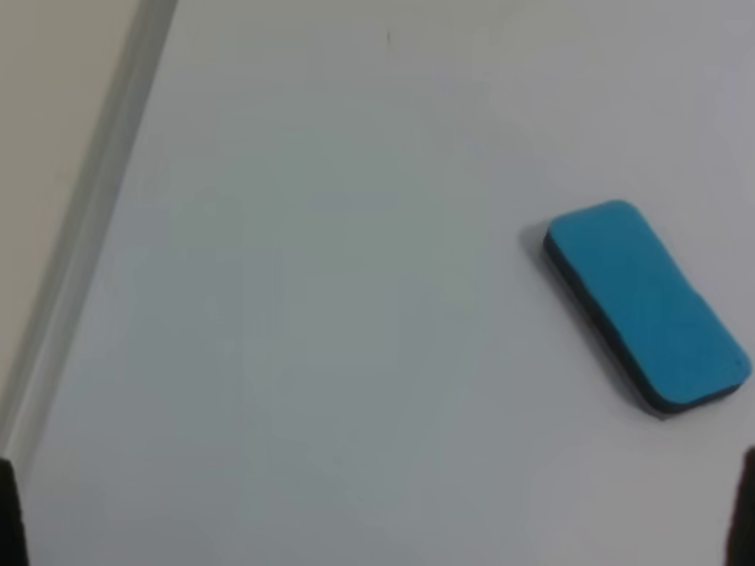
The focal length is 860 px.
breadth of the eraser at [647, 306]: 3.6 cm
the eraser at [647, 306] real-world length: 8.3 cm
the eraser at [647, 306] z-depth: 30.8 cm
